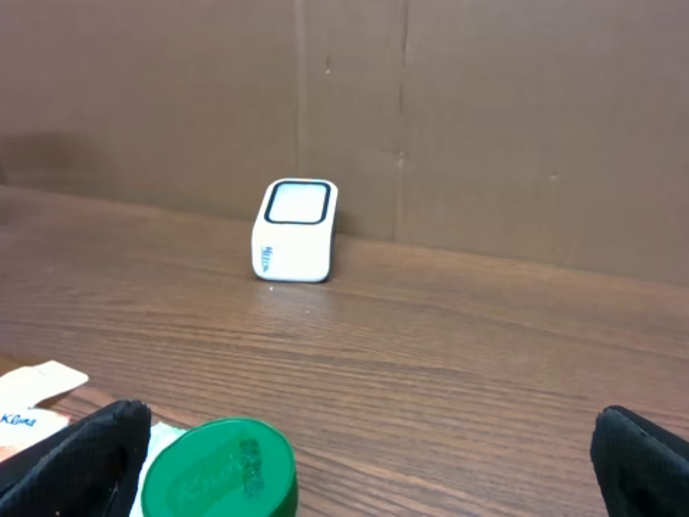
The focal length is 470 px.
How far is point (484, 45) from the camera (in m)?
0.53
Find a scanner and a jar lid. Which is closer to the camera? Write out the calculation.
Scanner: at (296, 229), depth ≈ 52.4 cm
Jar lid: at (217, 470), depth ≈ 20.8 cm
Compare the depths: 20.8 < 52.4
Closer to the camera: jar lid
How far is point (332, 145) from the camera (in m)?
0.63
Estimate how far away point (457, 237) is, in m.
0.63
